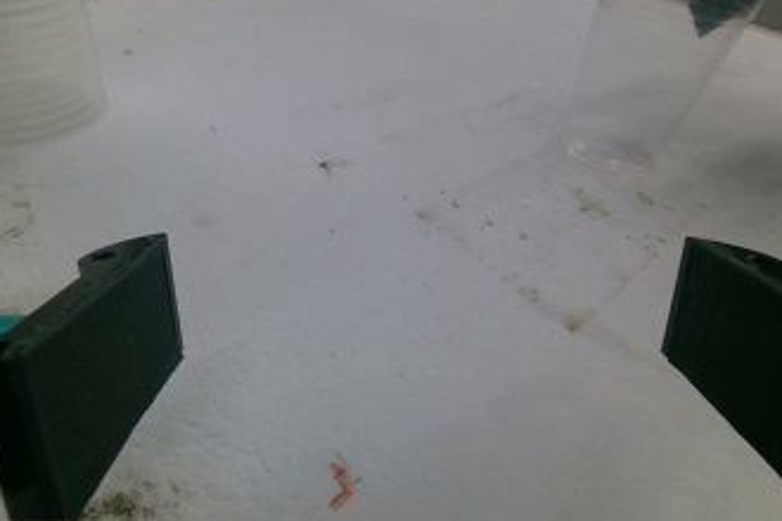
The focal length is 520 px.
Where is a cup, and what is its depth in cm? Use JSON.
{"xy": [676, 8], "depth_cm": 20.3}
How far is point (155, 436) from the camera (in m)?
0.126
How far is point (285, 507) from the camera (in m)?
0.117
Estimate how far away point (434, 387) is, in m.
0.146
